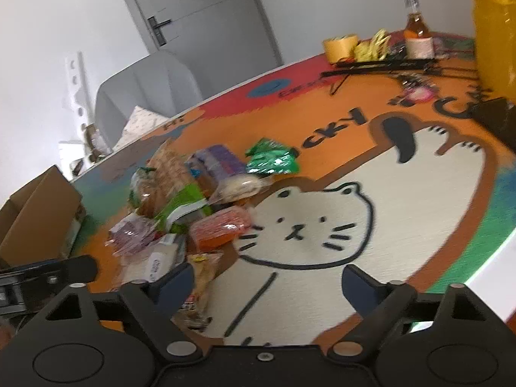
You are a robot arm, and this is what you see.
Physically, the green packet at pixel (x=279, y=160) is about 5 centimeters in length.
